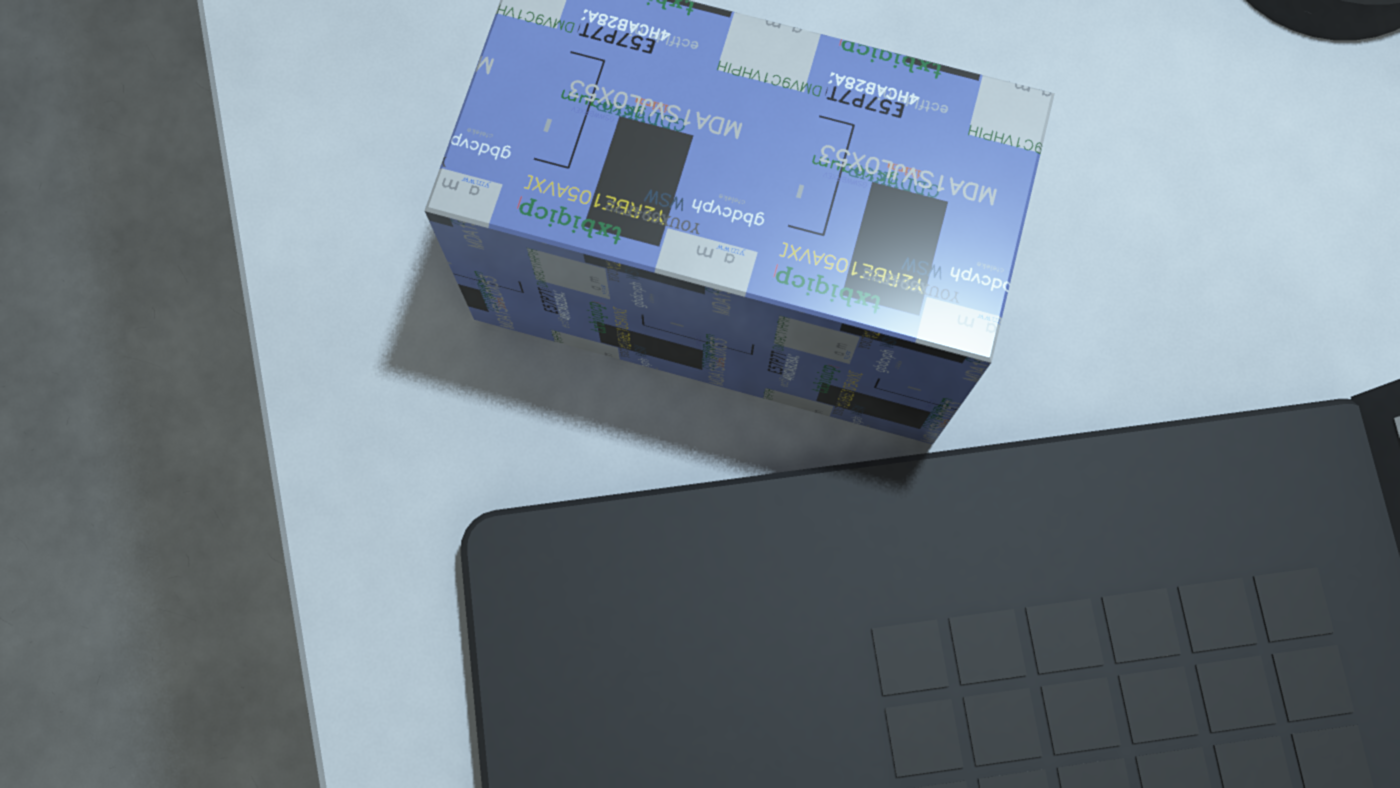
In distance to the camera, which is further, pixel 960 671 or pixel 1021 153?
pixel 960 671

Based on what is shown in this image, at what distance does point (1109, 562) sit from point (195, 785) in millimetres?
830

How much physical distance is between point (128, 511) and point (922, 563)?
85.4cm

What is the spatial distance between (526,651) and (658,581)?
0.036 metres

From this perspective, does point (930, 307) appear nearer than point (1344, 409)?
Yes

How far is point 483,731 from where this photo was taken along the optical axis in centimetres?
33.4

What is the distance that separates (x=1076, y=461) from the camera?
353mm

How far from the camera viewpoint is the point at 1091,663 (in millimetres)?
338

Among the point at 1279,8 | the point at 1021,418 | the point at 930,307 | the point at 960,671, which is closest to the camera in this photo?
the point at 930,307

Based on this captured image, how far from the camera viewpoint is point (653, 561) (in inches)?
13.59

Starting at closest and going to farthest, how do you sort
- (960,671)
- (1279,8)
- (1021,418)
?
(960,671), (1021,418), (1279,8)

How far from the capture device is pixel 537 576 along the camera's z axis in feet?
1.129

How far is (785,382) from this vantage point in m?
0.349

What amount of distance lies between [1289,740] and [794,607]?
0.399 feet

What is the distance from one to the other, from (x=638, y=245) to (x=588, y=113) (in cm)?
3.3

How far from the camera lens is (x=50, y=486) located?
1054 mm

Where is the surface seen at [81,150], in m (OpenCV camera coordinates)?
(-0.496, -0.195, 1.128)

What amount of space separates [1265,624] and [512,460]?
0.191m

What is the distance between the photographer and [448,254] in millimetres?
327

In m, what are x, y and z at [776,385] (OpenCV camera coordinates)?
(0.019, -0.002, 0.354)

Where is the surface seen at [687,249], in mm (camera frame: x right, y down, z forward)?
(-3, -31, 300)

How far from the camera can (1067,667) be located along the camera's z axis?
1.110 ft
